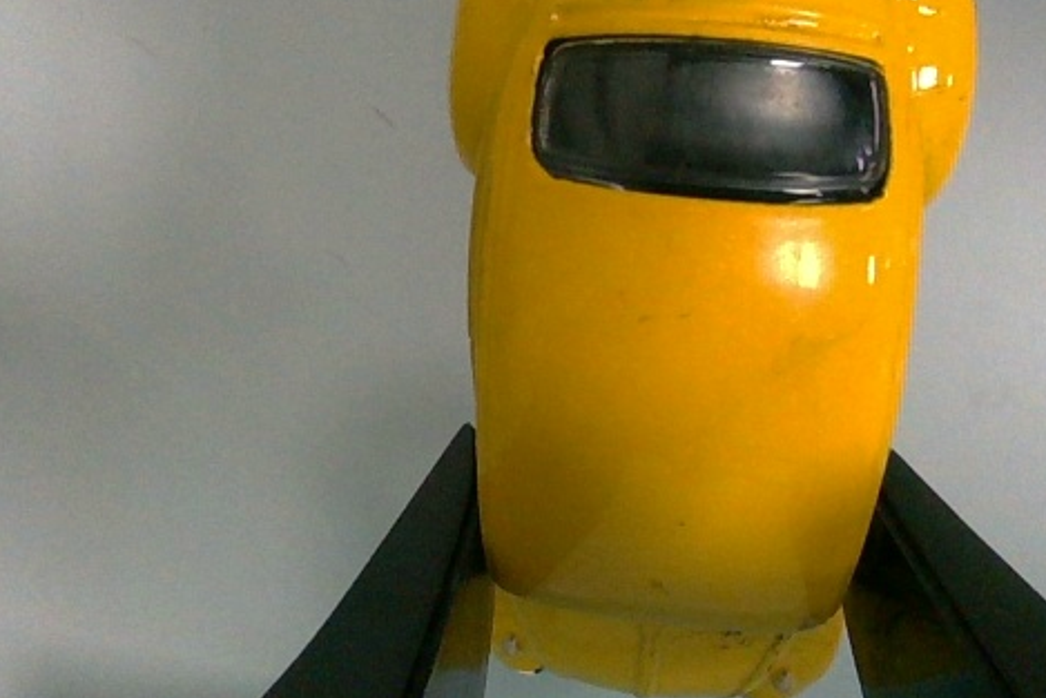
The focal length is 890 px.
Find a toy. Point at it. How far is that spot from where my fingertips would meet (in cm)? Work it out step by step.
Where the fingertips would meet: pixel (643, 434), depth ≈ 10.2 cm
Toy: pixel (712, 56), depth ≈ 6.9 cm
Ahead = object depth - fingertip depth = 6.9 - 10.2 = -3.3 cm
Right of the fingertips ≈ 0.2 cm
Down from the fingertips ≈ -3.6 cm
Straight-line distance = sqrt(ahead^2 + right^2 + down^2) = sqrt((-3.3)^2 + 0.2^2 + (-3.6)^2) = 4.9 cm
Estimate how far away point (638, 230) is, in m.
0.070
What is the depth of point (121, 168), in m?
0.205
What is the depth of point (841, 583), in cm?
7.9
